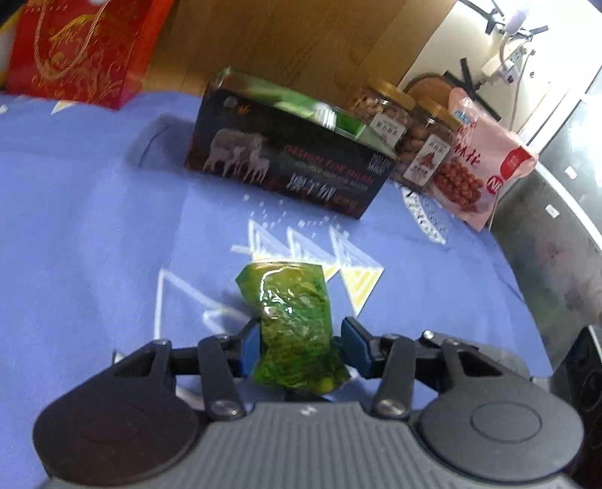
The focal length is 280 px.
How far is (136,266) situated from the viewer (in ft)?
0.487

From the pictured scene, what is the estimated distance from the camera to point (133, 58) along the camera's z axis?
0.699 ft

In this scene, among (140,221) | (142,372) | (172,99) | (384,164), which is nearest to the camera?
(142,372)

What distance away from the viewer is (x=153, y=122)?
25.3cm

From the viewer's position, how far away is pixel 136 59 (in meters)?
0.226

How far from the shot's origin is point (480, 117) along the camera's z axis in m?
0.419

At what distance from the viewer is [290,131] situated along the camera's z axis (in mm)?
228

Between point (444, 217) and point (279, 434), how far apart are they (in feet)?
1.620

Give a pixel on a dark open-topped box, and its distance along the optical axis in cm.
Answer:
(293, 165), 25.4 cm

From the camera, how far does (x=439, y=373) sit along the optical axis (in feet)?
0.285

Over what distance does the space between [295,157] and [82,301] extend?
0.210 metres

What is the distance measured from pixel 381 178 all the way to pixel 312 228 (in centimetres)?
9.4

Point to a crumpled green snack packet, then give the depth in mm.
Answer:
(293,320), 146 mm

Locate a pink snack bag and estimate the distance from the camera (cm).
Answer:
(485, 161), 44.5 cm

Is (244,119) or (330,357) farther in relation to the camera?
(244,119)

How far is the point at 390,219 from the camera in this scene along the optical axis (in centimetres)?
35.5

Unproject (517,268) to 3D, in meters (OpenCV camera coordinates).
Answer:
(0.540, 0.026, 0.574)

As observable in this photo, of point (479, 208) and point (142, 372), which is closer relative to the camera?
point (142, 372)

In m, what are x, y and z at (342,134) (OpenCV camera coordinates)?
(0.032, -0.114, 0.239)

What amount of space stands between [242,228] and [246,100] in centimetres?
10.8

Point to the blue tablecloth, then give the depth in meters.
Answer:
(94, 233), 0.144 meters
